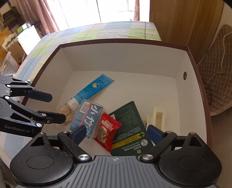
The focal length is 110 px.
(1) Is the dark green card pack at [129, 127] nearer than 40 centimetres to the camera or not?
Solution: Yes.
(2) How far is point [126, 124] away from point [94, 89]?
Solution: 12.6 centimetres.
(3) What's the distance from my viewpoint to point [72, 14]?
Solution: 131.4 centimetres.
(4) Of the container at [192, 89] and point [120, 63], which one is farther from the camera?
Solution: Point [120, 63].
